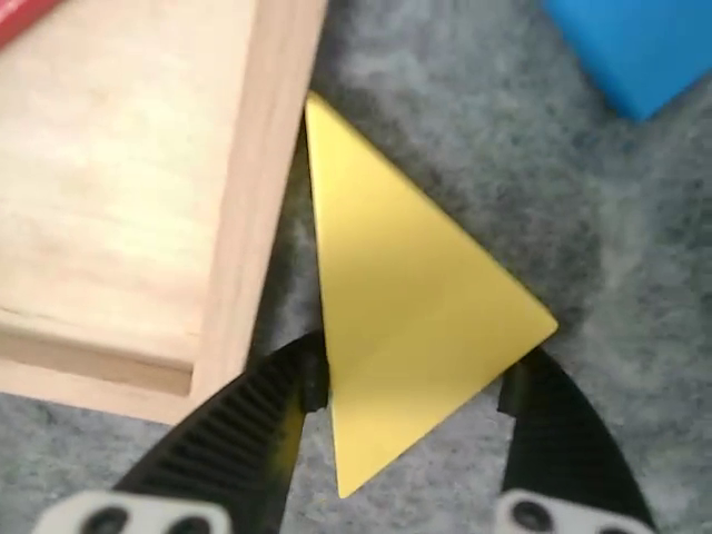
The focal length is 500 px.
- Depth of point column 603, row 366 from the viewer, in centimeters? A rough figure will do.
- The depth is 12 cm.
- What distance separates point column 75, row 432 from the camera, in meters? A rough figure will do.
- It's about 0.13 m away.
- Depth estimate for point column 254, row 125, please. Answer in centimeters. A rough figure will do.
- That's 9 cm.
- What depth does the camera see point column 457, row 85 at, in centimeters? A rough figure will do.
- Somewhere near 9 cm.
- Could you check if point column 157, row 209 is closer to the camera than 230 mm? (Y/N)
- Y
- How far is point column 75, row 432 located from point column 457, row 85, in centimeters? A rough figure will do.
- Around 12 cm, point to point.
